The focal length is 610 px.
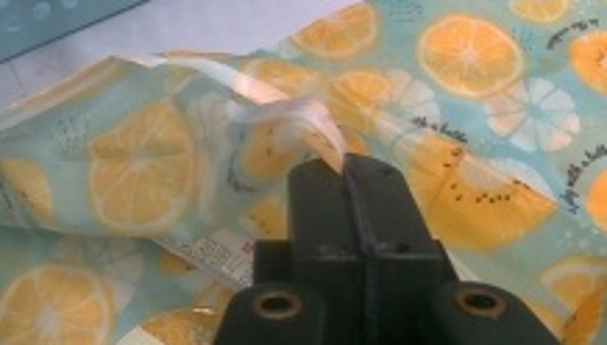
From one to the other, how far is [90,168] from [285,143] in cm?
8.2

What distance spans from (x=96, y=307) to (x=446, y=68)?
19.3 cm

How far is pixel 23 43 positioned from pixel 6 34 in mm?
10

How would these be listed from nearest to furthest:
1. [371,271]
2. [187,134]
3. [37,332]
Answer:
[371,271] → [187,134] → [37,332]

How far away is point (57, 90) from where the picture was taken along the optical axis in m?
0.209

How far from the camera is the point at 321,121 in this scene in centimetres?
16.4

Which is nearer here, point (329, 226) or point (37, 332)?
point (329, 226)

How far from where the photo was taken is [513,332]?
6.7 centimetres

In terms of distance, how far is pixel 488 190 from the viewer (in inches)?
6.68

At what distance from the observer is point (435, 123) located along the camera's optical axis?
0.281m

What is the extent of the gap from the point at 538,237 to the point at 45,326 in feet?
0.582

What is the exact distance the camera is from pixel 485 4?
31.6 cm

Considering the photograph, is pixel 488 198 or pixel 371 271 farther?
pixel 488 198

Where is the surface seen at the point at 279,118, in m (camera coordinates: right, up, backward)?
(-0.007, 0.015, -0.169)

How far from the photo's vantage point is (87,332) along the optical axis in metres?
0.226

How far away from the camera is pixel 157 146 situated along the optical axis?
0.665 feet

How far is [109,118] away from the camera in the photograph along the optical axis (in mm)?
207

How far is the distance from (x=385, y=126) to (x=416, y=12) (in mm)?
143

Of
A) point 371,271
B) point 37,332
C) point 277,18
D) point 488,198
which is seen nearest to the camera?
point 371,271

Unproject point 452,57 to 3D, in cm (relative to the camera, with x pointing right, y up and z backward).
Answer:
(7.3, 5.7, -30.0)

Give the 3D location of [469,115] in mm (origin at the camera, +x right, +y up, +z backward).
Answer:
(77, 27, -283)

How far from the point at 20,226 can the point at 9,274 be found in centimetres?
2.0
